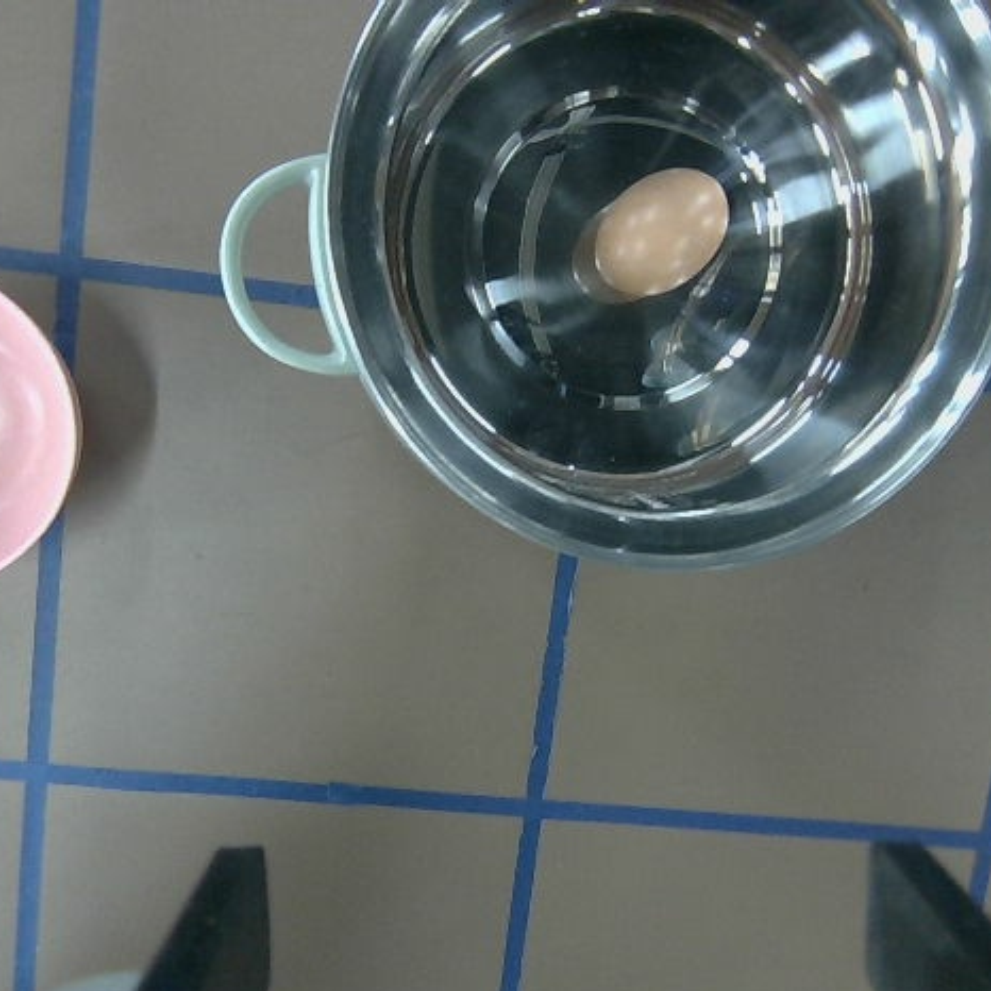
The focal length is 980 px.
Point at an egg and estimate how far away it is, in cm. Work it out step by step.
Location: (660, 232)
Edge pixels: (607, 286), (713, 179)
Apparent size = sqrt((713 - 607)^2 + (286 - 179)^2) = 151 px
Physical size: about 5.6 cm
Depth = focal length * physical size / apparent size = 980 * 5.6 / 151 = 36.3 cm
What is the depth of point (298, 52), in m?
0.425
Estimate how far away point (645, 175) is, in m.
0.405
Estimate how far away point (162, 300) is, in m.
0.435
